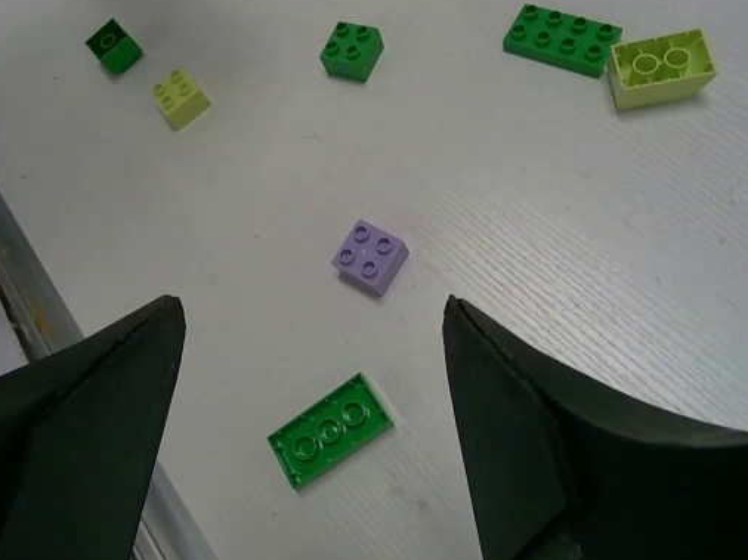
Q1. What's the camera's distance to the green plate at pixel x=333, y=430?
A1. 12.4 in

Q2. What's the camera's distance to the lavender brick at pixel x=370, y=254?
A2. 13.1 in

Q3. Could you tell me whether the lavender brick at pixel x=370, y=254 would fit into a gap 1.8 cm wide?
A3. No

